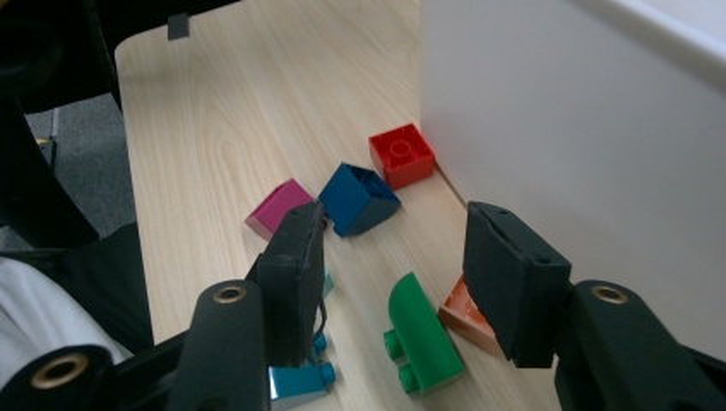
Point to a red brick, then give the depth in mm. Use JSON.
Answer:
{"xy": [403, 154], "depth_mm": 231}

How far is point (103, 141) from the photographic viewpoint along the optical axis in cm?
121.3

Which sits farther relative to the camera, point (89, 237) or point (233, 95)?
point (89, 237)

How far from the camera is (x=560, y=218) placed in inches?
5.42

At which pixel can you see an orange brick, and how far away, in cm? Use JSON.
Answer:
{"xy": [466, 315], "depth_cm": 17.4}

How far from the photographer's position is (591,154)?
10.9 centimetres

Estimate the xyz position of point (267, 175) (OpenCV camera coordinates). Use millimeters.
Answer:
(-65, -21, 259)

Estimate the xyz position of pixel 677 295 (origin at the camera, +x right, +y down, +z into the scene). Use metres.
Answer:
(0.088, 0.025, 0.103)

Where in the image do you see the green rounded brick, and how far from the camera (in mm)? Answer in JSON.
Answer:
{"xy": [420, 333], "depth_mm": 160}

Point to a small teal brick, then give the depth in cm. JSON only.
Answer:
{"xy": [297, 379], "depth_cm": 16.1}

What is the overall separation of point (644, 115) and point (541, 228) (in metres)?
0.072

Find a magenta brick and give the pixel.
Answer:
[276,208]

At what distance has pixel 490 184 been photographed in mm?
179

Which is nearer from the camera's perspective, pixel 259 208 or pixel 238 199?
pixel 259 208

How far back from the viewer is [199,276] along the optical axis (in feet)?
0.720

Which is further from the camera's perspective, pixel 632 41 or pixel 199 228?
pixel 199 228

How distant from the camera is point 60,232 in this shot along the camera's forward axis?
0.378 m

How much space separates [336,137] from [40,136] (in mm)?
1470

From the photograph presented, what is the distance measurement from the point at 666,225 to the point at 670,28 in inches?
1.92

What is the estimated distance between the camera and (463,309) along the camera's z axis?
177 mm

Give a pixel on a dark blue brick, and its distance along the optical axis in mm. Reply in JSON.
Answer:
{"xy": [360, 199], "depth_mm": 207}

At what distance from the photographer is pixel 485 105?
0.154m

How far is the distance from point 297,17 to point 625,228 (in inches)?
14.05
